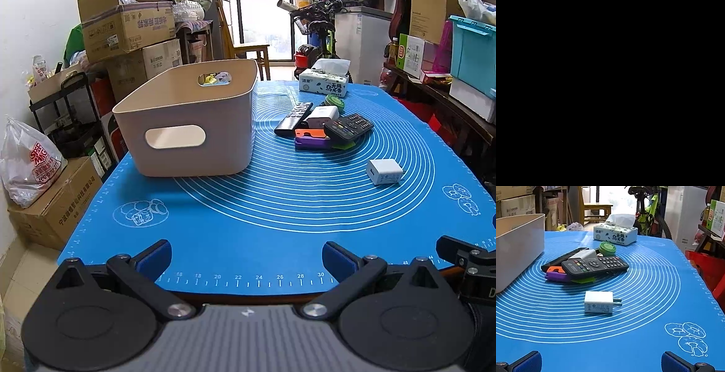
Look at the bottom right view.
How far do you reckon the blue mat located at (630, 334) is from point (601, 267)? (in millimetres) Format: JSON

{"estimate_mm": 175}

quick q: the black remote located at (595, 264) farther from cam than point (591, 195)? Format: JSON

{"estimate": false}

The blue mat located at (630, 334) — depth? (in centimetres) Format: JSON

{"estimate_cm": 26.1}

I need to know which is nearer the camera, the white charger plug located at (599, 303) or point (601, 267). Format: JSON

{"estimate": "white charger plug located at (599, 303)"}

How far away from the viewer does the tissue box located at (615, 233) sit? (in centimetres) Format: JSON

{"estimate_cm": 62.0}

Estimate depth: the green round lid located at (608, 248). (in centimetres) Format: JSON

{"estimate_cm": 52.3}

